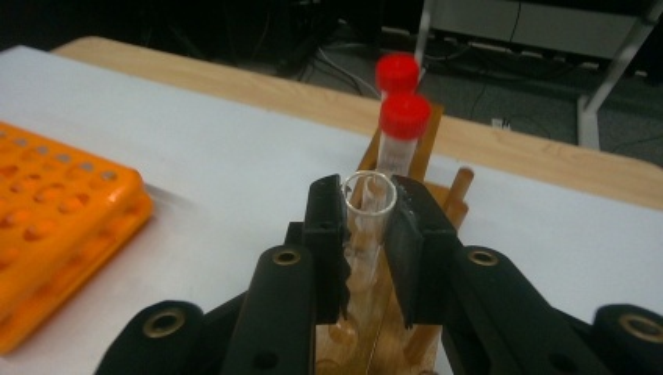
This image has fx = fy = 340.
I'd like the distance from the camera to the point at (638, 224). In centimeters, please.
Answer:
About 26.4 cm.
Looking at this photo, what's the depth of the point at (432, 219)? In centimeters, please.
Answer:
Maybe 7.9 cm.
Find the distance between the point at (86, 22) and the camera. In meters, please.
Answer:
That's 1.183 m.
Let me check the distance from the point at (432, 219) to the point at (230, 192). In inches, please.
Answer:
My estimate is 9.1 in.
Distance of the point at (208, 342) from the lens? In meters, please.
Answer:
0.060 m or so.
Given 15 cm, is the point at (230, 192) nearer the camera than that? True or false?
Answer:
False
